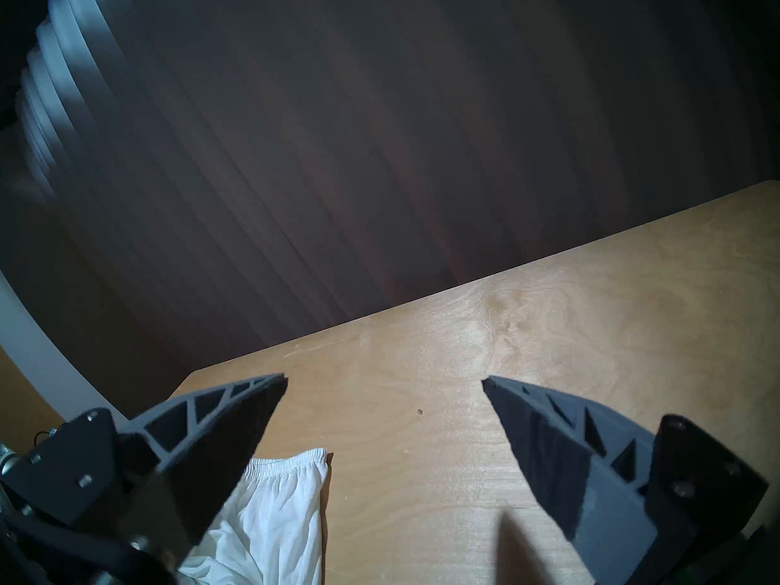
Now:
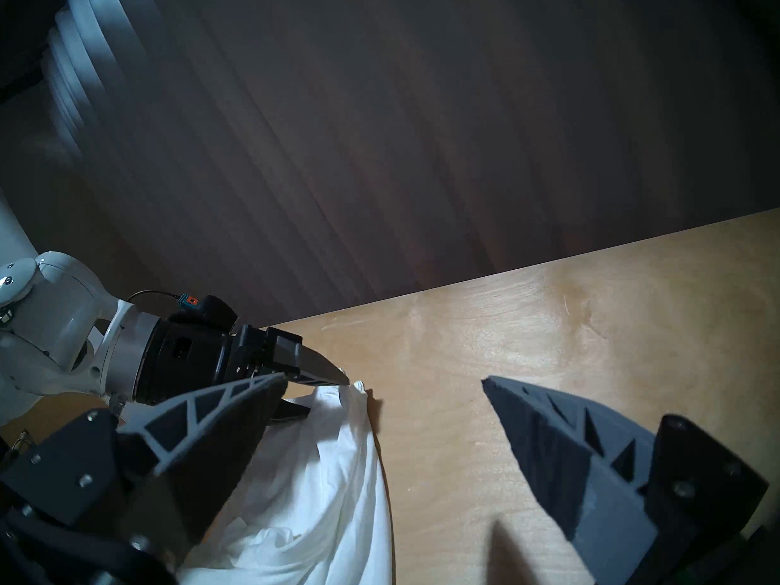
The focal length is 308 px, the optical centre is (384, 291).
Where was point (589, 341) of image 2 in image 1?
[505, 350]
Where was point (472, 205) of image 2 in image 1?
[432, 226]
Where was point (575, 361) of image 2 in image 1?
[492, 369]
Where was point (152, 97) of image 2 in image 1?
[121, 140]
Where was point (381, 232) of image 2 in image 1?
[349, 258]
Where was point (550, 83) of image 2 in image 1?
[492, 106]
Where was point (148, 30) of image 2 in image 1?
[114, 74]
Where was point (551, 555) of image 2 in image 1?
[462, 552]
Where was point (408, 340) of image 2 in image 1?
[357, 362]
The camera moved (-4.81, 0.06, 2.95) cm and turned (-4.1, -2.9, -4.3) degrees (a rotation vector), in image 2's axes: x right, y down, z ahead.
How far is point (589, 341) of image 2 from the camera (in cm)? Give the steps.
Match in image 1: (505, 350)
Lens distortion: too large to triangulate
Estimated depth ≈ 23.6 cm
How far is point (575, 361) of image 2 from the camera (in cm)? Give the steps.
Match in image 1: (492, 369)
Lens distortion: too large to triangulate
Estimated depth ≈ 23.0 cm
